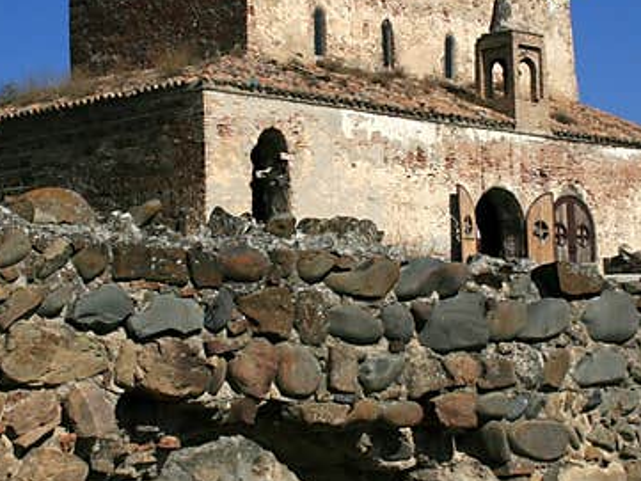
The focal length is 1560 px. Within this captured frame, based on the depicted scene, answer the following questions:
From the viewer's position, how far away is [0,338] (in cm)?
529

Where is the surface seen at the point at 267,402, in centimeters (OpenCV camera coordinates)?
(-20, 60, 581)

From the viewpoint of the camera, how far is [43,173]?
942 inches

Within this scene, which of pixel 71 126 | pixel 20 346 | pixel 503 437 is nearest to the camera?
pixel 20 346

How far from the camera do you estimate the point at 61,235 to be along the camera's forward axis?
5.49 metres

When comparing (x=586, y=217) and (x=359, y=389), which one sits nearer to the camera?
(x=359, y=389)

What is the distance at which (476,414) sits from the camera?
6.23 m

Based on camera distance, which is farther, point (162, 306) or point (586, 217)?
point (586, 217)

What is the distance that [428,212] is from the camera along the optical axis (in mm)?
24749

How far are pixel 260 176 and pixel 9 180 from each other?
165 inches

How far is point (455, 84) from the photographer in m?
27.7

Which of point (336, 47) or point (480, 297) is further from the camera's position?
point (336, 47)

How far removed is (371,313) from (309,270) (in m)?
0.32

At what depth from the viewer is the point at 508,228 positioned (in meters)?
26.2

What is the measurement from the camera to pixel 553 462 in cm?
640

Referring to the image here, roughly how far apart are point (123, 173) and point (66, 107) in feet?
5.58

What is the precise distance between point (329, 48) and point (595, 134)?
17.3ft

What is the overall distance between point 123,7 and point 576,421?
21.3 metres

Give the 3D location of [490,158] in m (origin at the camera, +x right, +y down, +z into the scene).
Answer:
(2.85, -1.36, 25.90)

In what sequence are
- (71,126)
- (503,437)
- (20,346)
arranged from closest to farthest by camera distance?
1. (20,346)
2. (503,437)
3. (71,126)

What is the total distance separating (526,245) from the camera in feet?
84.4

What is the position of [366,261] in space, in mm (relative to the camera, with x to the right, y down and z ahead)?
(181, 83, 6075)

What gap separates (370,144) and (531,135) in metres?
3.84
